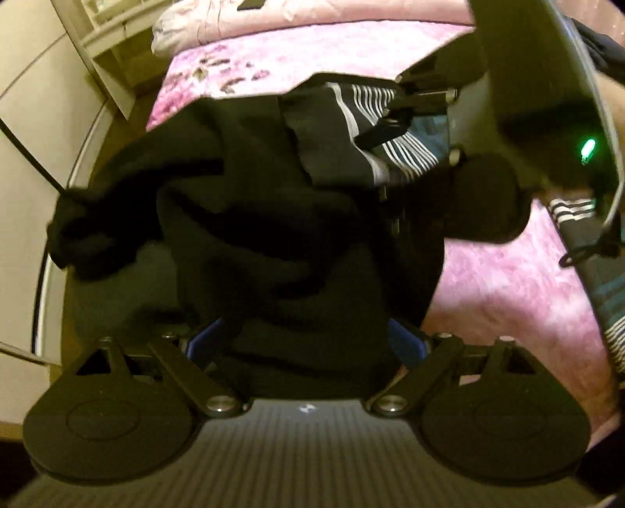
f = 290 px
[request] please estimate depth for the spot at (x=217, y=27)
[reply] I'd estimate 65.4 cm.
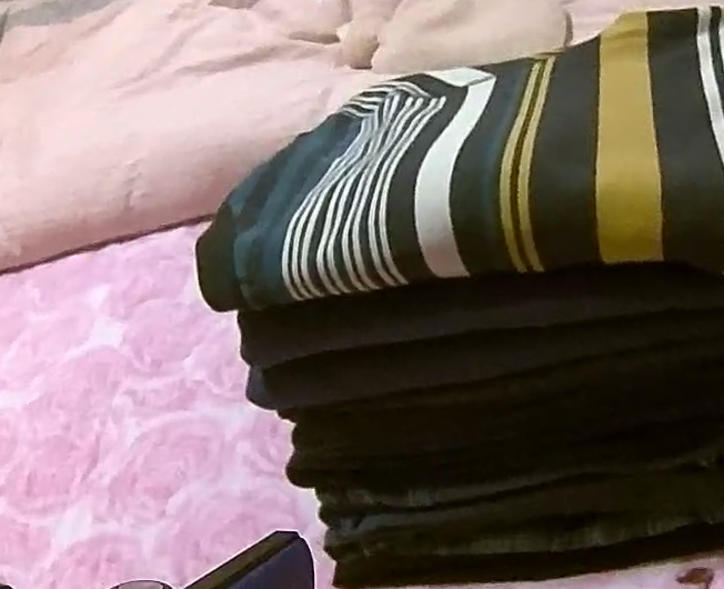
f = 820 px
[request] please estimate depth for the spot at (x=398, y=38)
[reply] I'd estimate 111.7 cm.
